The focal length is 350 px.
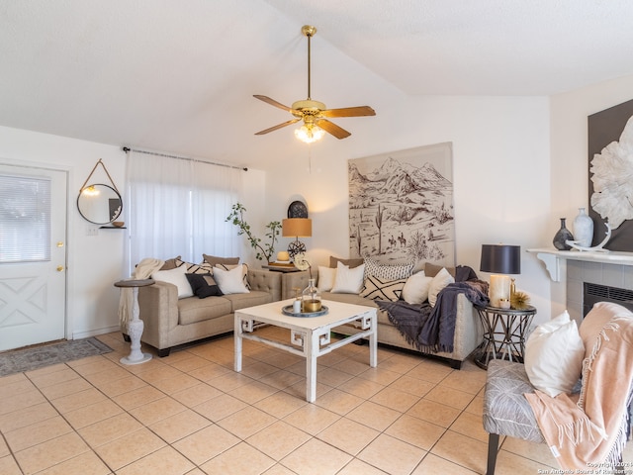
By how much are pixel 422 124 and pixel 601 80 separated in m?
1.74

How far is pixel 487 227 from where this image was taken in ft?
12.6

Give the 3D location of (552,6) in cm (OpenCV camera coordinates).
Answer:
(136, -133, 201)

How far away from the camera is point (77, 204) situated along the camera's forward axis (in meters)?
4.07

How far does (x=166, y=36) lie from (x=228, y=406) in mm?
2893

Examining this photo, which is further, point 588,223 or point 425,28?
point 588,223

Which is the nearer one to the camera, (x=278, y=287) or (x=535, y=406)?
(x=535, y=406)

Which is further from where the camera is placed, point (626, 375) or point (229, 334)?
point (229, 334)

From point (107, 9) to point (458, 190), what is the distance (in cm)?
364

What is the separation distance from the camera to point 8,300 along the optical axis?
3668mm

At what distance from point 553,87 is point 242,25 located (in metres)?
2.79

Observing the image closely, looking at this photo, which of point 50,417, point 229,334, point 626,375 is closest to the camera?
point 626,375

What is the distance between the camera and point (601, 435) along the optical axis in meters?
1.50

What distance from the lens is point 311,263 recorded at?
545cm

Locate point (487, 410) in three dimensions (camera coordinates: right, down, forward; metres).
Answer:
(0.85, 0.86, 1.74)

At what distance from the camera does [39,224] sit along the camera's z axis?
386 cm

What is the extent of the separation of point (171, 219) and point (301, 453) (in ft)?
12.2

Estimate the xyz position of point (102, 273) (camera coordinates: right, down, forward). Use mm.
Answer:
(-2625, 443, 4277)

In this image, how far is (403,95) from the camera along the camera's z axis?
13.8 ft

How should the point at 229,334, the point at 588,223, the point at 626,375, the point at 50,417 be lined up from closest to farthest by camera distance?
the point at 626,375 → the point at 50,417 → the point at 588,223 → the point at 229,334

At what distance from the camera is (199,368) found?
3230 millimetres

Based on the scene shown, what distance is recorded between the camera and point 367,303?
3.92 metres

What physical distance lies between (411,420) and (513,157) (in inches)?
110
